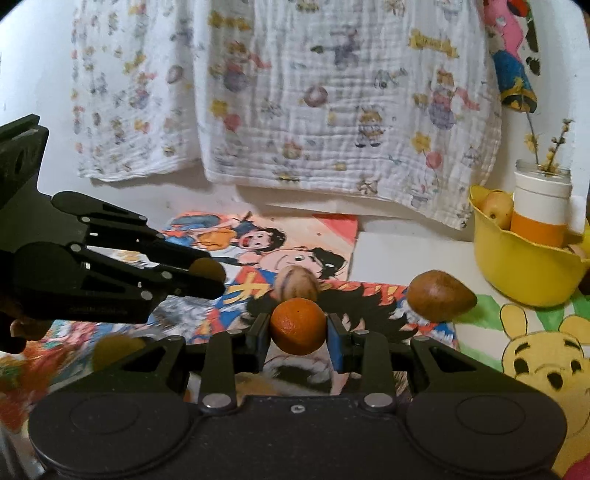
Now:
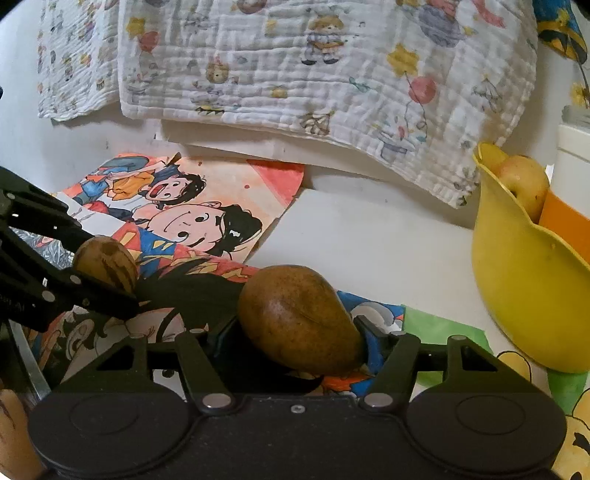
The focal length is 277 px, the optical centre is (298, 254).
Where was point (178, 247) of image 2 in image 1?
hidden
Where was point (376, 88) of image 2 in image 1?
[405, 161]
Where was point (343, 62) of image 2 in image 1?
[384, 146]
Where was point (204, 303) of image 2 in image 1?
[337, 305]
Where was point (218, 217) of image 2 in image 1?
[311, 256]
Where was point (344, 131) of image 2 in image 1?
[387, 191]
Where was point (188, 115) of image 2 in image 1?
[271, 183]
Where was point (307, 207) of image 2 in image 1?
[367, 244]
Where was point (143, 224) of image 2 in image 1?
[255, 265]
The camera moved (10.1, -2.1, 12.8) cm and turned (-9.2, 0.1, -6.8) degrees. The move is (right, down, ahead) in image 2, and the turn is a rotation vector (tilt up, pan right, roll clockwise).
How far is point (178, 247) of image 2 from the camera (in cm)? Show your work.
In image 1: hidden, so can't triangulate
Depth by eye ≈ 22.4 cm
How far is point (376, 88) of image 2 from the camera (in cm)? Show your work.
In image 1: (405, 161)
Lens distortion: too large to triangulate
Depth by eye ≈ 20.5 cm
